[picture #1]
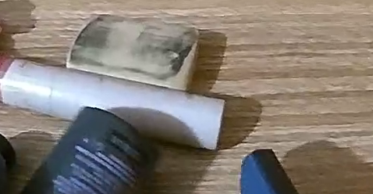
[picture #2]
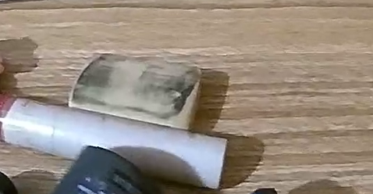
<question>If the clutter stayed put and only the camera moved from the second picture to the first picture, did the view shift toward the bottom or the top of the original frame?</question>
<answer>the bottom</answer>
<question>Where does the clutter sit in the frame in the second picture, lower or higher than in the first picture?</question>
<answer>lower</answer>
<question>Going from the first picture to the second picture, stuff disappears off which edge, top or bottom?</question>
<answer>bottom</answer>
